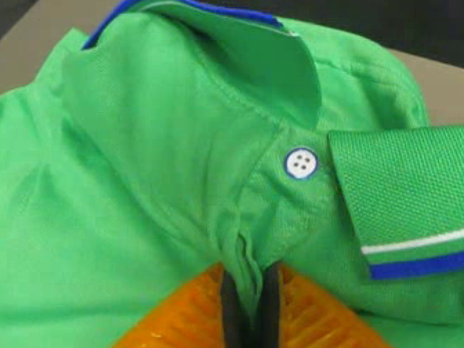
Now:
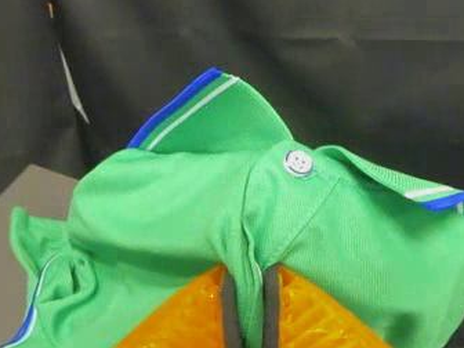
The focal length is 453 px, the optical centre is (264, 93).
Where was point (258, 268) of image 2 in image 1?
moved
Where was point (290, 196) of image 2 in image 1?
moved
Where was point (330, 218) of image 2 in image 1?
moved
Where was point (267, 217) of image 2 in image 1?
moved
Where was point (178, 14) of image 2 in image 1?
out of view
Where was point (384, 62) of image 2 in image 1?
out of view
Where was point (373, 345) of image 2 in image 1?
on the gripper
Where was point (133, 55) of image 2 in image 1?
out of view
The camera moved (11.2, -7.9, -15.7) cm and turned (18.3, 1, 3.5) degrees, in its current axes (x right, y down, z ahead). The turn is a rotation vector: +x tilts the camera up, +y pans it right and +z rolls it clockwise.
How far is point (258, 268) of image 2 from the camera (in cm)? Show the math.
Same point in image 1: it moved, so can't triangulate
Depth ~ 13.1 cm
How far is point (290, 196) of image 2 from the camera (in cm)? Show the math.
Same point in image 1: it moved, so can't triangulate
Depth ~ 14.7 cm
